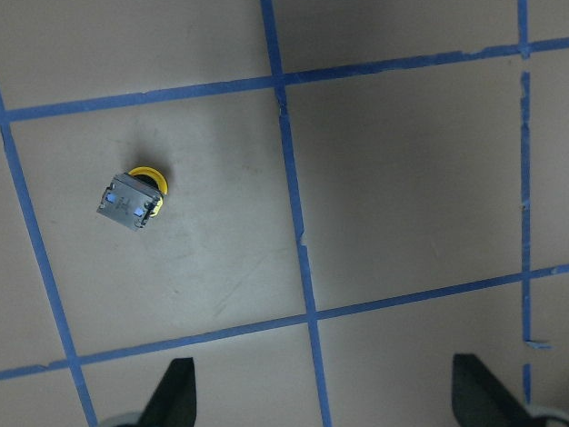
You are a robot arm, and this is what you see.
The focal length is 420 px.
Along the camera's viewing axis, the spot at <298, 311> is 44.1 centimeters out.
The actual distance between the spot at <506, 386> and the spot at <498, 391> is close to 45.7 centimeters.
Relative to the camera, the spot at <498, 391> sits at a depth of 11.7 centimeters.
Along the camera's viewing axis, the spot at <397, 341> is 46.3 centimeters out.
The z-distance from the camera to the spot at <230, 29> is 37.0 centimeters.
